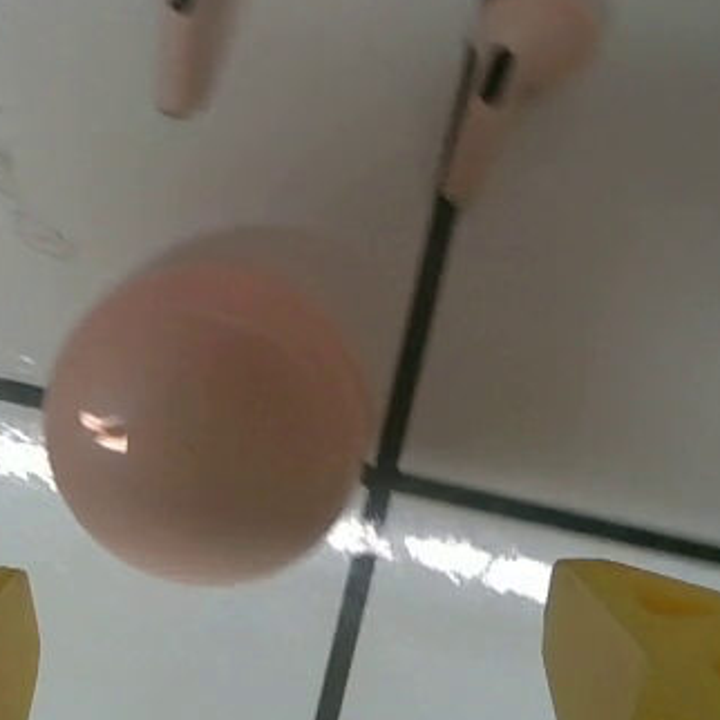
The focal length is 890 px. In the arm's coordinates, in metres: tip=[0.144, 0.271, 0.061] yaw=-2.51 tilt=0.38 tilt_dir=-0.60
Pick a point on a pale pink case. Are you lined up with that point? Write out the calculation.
Pale pink case: pixel (206, 405)
Spot straight below the gripper: (320, 491)
Error right in the image ≈ -0.016 m
Error up in the image ≈ 0.012 m
Image right, in the arm's axes = (cos(yaw), sin(yaw)) = (cos(-2.51), sin(-2.51)) = (-0.807, -0.590)
Image up, in the arm's axes = (-sin(yaw), cos(yaw)) = (0.590, -0.807)
Move = error right · image right + error up · image up = -0.016 · (-0.807, -0.590) + 0.012 · (0.590, -0.807) = (0.020, 0.000) m
Target = tip + move = (0.144, 0.271) + (0.020, 0.000) = (0.164, 0.271) m
Length of the move = √(0.020² + 0.000²) = 0.02000 m
Lined up (within 0.02 m)? 0.02000 ≥ 0.02, so no
